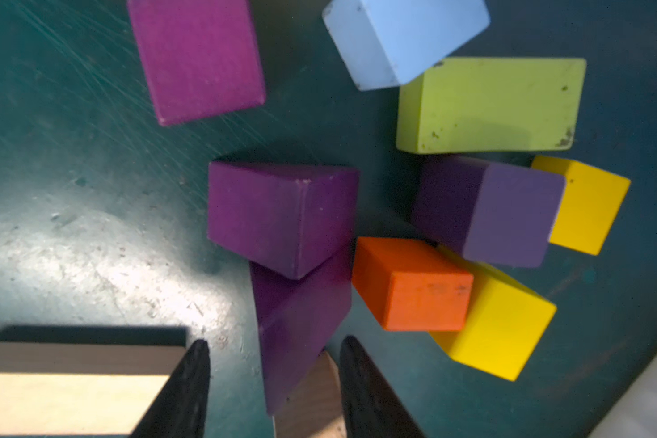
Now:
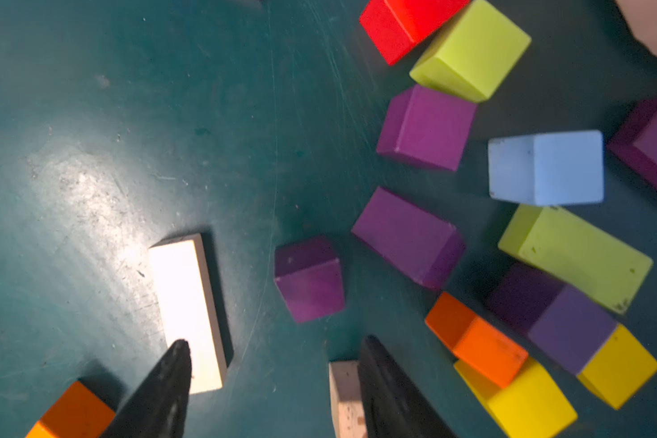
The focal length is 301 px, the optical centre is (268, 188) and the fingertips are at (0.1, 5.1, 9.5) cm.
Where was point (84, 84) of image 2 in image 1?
out of view
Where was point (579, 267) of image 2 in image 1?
[499, 124]
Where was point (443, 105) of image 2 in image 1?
[194, 7]
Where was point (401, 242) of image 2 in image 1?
[260, 230]
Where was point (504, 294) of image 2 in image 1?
[426, 204]
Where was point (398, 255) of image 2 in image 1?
[264, 250]
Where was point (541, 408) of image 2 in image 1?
[514, 323]
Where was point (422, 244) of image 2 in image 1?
[280, 223]
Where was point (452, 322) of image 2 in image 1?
[374, 284]
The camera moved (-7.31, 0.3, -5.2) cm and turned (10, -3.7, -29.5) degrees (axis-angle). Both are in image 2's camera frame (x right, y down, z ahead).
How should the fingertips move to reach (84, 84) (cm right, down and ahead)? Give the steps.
Match in image 1: out of view, so can't triangulate
Depth ≈ 16.6 cm
Right of the camera ≈ -10.2 cm
Down from the camera ≈ -5.4 cm
Offset = (right, down, depth) − fingertips = (-10.2, -5.4, 16.6) − (0.1, 5.1, 9.5) = (-10.3, -10.5, 7.1) cm
Between the fingers? no
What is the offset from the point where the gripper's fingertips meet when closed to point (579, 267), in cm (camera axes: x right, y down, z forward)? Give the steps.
Match in image 1: (499, 124)
Lens distortion: small
With the camera's turn undone = (499, 124) rotated by (-10, 3.7, 29.5) degrees = (522, 308)
Shift in x = 522 − 579 = -57 px
Pixels from centre = 522 − 268 = 254 px
Depth = (focal length × move right − pixels from centre × move ahead) / shift = (301 × (-7.31) − 254 × (-5.2)) / (-57) = (-2200.31 − (-1320.8)) / (-57) = -879.51 / (-57) = 15.4 cm
Right of the camera ≈ 16.0 cm
Down from the camera ≈ 3.8 cm
Offset = (right, down, depth) − fingertips = (16.0, 3.8, 15.4) − (0.1, 5.1, 9.5) = (15.9, -1.3, 5.9) cm
Between the fingers? no
